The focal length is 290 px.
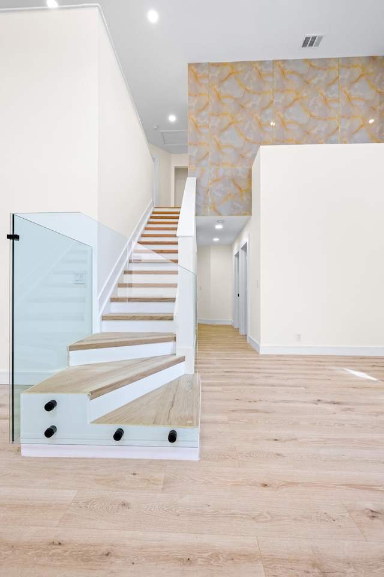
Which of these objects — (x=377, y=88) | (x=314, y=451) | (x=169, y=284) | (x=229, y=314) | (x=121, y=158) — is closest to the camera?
(x=314, y=451)

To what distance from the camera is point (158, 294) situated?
2568mm

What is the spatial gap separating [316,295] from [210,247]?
4285 mm

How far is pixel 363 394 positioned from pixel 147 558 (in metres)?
2.33

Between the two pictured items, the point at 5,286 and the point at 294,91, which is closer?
the point at 5,286

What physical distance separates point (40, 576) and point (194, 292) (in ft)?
6.60

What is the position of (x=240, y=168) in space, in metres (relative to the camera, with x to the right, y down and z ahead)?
(0.86, -2.13, 5.19)

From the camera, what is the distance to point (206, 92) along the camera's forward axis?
525cm

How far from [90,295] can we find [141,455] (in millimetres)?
1317

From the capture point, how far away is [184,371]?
2400 mm

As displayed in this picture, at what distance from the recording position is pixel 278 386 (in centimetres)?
280

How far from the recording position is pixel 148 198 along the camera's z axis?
6000 millimetres

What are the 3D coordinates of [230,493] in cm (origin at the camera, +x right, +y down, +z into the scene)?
(17, 93, 133)

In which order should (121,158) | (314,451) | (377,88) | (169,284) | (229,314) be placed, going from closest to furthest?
(314,451) < (169,284) < (121,158) < (377,88) < (229,314)

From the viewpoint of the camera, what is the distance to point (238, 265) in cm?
688

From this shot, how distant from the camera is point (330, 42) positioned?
4.81m

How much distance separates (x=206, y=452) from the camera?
166 cm

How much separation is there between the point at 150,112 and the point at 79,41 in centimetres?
414

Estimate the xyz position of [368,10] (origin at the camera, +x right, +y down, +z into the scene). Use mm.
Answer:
(2572, -4039, 4242)

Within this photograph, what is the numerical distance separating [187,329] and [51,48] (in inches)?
123

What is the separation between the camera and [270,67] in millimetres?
5188

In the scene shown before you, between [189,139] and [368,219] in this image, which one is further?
[189,139]

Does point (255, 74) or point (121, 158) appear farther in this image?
point (255, 74)
